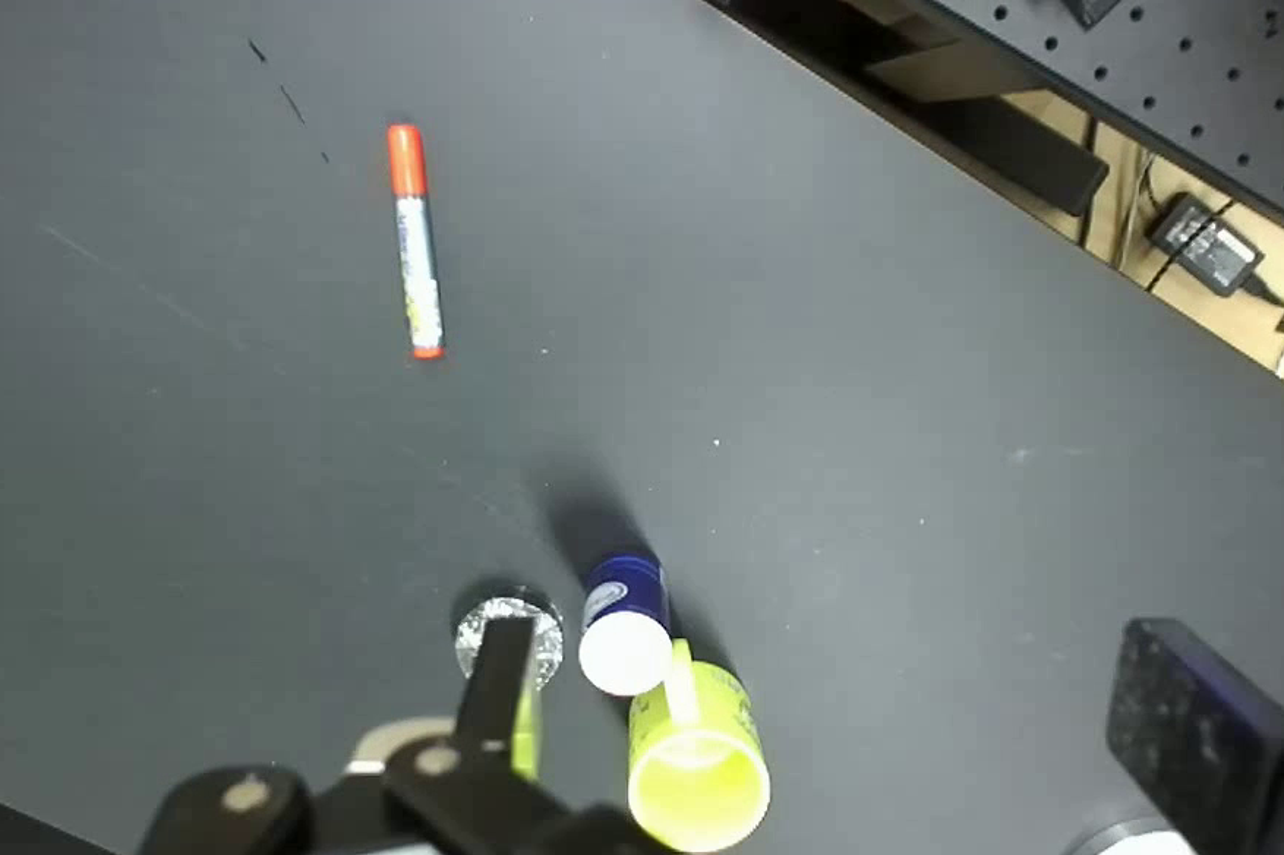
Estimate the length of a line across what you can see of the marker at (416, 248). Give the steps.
Physical size ≈ 13.2 cm
Edges: (402, 125), (429, 359)
Size in pixels = sqrt((429 - 402)^2 + (359 - 125)^2) = 236 px
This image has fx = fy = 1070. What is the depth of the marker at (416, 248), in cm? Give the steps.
Depth = focal length * physical size / size in pixels = 1070 * 13.2 / 236 = 59.8 cm
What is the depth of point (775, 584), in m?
0.716
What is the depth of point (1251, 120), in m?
0.553
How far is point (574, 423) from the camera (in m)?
0.677
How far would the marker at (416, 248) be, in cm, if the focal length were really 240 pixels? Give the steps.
Depth = focal length * physical size / size in pixels = 240 * 13.2 / 236 = 13.4 cm
